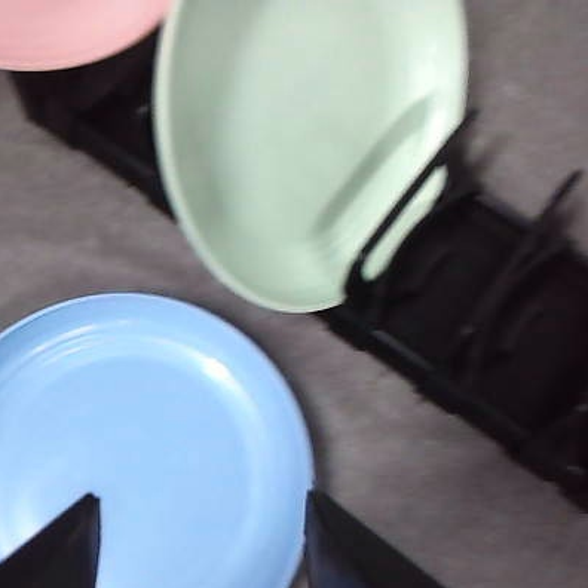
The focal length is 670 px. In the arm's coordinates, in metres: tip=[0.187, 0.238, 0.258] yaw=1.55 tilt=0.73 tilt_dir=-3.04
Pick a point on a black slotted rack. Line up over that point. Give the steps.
Black slotted rack: pixel (514, 328)
Spot straight below the gripper: (241, 570)
Offset right in the image ≈ 0.149 m
Offset up in the image ≈ 0.127 m
Image right, in the arm's axes = (cos(yaw), sin(yaw)) = (cos(1.55), sin(1.55)) = (0.021, 1.000)
Image up, in the arm's axes = (-sin(yaw), cos(yaw)) = (-1.000, 0.021)
Move = offset right × image right + offset up × image up = 0.149 × (0.021, 1.000) + 0.127 × (-1.000, 0.021) = (-0.124, 0.152) m
New position = tip + move = (0.187, 0.238) + (-0.124, 0.152) = (0.063, 0.390) m
Length of the move = √((-0.124)² + 0.152²) = 0.196 m
Lined up before moving (within 0.02 m)? 0.196 ≥ 0.02, so no
